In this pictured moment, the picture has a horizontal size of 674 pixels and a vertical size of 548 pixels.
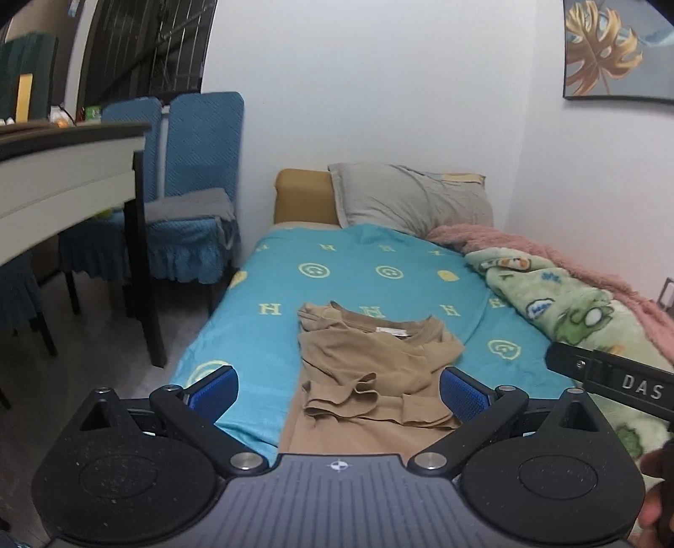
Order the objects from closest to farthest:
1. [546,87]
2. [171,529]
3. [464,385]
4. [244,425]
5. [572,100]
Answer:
[171,529], [464,385], [244,425], [572,100], [546,87]

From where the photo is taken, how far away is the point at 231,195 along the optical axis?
1.27 meters

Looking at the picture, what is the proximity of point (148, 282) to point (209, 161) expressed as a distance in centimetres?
68.5

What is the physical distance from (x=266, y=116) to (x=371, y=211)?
636 millimetres

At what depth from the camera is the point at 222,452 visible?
61mm

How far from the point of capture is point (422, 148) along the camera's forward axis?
1.24 m

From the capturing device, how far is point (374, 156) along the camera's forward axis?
1.25 meters

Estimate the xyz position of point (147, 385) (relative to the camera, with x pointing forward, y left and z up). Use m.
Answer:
(0.830, 0.613, -0.294)

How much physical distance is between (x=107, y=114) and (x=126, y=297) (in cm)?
91.6

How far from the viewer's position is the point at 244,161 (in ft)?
4.14

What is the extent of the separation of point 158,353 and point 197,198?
647 millimetres

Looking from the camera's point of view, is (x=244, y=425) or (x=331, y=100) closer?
(x=244, y=425)

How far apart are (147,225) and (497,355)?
110.4 cm

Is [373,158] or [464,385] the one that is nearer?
[464,385]

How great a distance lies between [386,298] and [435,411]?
0.36 metres

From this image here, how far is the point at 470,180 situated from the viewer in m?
1.23

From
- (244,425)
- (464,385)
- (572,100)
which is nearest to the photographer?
(464,385)

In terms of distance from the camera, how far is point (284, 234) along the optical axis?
0.99 m

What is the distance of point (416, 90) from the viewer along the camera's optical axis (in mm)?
1124

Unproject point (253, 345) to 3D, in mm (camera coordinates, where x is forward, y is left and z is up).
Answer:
(485, 139, -85)

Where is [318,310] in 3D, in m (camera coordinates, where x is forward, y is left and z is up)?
(0.479, 0.033, -0.026)

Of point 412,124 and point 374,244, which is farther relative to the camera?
point 412,124

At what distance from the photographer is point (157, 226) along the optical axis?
0.92m
